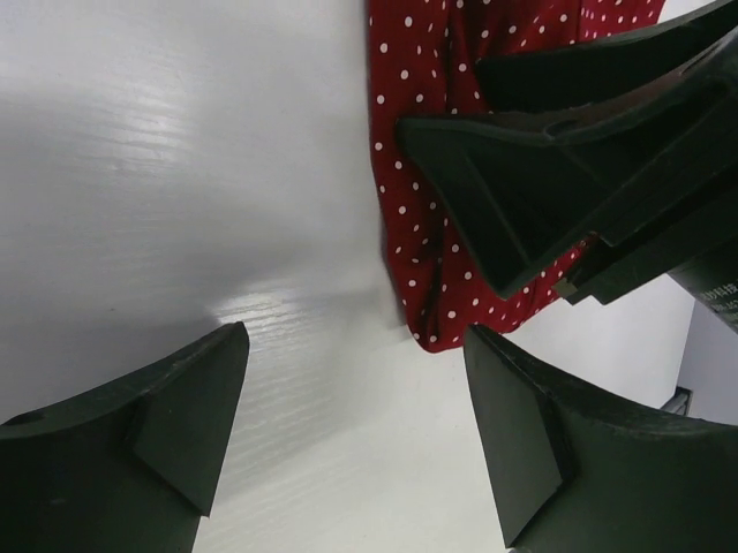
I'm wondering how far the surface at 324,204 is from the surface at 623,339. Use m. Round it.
0.42

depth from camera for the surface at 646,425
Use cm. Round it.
7

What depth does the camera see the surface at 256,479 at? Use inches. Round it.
7

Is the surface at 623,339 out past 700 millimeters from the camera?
No.

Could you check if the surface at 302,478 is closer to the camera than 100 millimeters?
No.

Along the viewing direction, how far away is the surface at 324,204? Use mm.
171

